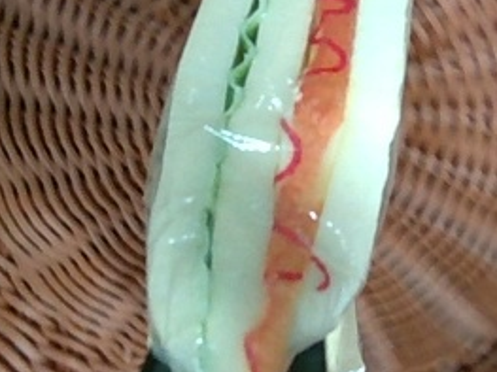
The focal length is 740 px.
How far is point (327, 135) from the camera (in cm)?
14.5
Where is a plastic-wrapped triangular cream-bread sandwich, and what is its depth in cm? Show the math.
Location: (273, 165)
Opposite edges: (150, 207), (373, 241)
Apparent size = sqrt((373 - 150)^2 + (241 - 207)^2) = 226 px
True size: about 4.4 cm
Depth = focal length * true size / apparent size = 740 * 4.4 / 226 = 14.4 cm
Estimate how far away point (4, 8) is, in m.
0.22
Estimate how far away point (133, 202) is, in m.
0.24
